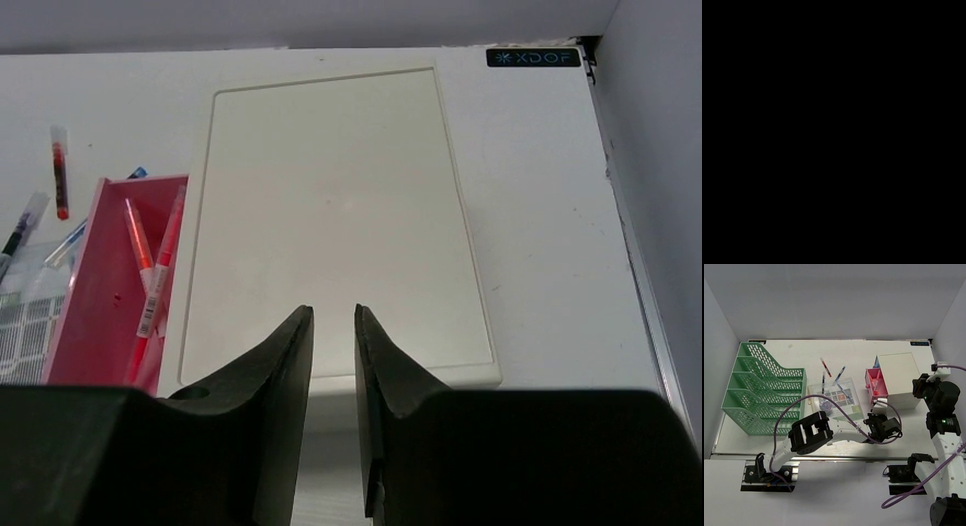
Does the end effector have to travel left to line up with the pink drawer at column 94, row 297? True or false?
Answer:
True.
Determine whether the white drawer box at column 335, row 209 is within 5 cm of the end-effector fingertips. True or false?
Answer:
False.
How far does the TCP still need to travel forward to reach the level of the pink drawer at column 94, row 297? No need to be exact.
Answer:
Roughly 7 cm.
